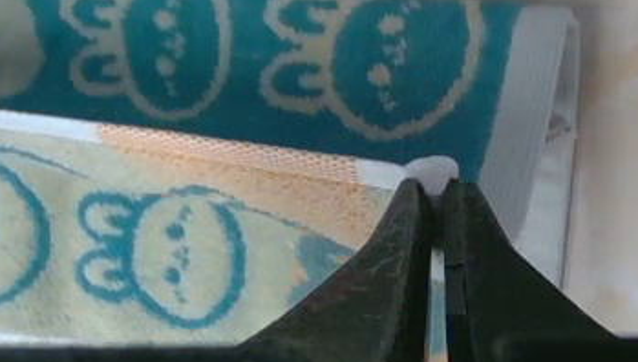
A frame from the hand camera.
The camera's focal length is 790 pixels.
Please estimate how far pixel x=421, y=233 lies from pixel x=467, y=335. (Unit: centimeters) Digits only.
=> 3.6
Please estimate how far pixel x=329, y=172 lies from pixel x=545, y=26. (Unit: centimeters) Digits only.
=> 9.0
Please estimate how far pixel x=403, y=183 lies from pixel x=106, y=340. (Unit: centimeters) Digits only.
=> 18.6
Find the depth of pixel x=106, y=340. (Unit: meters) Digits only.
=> 0.299
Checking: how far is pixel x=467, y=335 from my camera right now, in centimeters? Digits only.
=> 8.0
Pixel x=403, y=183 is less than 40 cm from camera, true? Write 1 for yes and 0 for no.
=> 1
